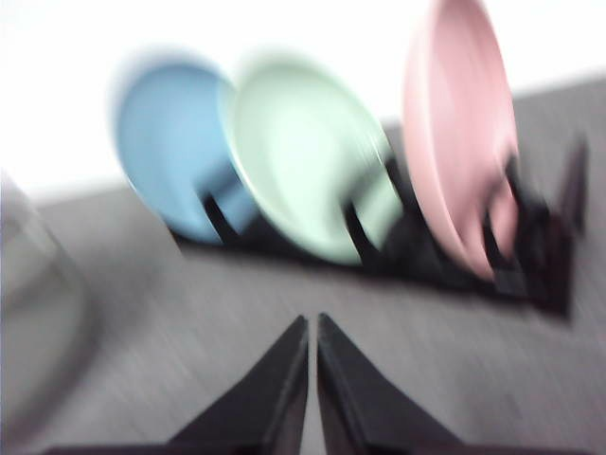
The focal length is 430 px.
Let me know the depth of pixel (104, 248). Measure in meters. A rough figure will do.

Estimated at 0.56 m.

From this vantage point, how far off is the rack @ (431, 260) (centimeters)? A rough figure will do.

I'd estimate 37 cm.

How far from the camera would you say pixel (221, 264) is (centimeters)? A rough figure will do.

46 cm from the camera.

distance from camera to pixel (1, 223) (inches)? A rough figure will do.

Roughly 13 in.

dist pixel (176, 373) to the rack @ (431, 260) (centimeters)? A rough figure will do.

I get 23 cm.

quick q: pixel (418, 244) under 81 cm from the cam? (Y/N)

Y

